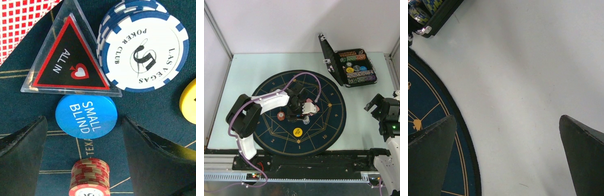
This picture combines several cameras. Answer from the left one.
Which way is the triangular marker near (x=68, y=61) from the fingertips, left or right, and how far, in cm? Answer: 0.8 cm left
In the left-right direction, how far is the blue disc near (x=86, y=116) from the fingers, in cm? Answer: 0.4 cm right
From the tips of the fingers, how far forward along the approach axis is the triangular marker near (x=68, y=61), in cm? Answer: approximately 0.7 cm
